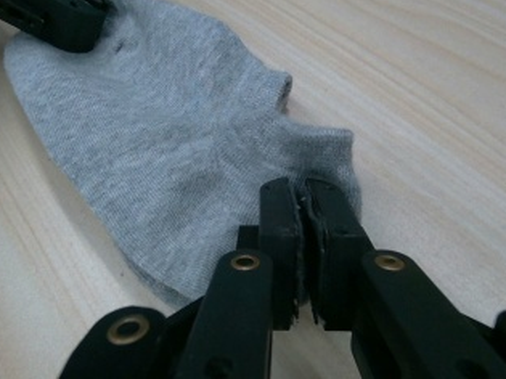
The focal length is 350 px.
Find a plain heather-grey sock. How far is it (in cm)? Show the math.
Location: (167, 134)
Edges: (74, 184), (275, 72)
Span in the image = √((275 - 74)² + (184 - 72)²) = 230 px
Physical span ≈ 7.2 cm
Distance = focal length · physical span / span in the image = 350 · 7.2 / 230 = 11.0 cm
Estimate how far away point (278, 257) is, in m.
0.074
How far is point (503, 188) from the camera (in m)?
0.119
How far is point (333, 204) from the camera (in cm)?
8.3
